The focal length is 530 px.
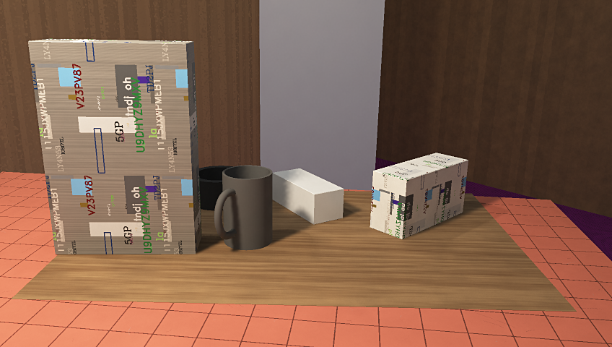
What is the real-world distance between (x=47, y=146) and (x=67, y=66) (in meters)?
0.10

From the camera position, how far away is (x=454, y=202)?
842mm

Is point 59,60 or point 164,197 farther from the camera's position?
point 164,197

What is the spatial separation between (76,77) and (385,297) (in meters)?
0.45

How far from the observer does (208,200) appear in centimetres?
85.5

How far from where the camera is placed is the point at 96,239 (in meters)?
0.69

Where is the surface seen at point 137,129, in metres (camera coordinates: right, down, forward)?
(-0.207, -0.054, 0.651)

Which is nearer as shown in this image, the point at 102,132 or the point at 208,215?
the point at 102,132

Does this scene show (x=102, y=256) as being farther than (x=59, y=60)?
Yes

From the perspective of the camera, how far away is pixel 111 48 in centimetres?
62.2

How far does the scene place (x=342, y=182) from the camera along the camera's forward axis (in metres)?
2.26

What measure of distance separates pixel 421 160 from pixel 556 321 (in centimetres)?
33.6

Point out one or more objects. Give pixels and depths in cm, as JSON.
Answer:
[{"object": "mug", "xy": [245, 207], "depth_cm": 70.0}, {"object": "box", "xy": [308, 195], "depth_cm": 80.9}]

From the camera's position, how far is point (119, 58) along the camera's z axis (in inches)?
24.65

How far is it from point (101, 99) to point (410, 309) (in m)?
0.44

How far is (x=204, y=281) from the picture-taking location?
63.2 centimetres

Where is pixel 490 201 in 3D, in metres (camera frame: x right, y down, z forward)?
(0.323, 0.049, 0.928)

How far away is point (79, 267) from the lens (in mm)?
660
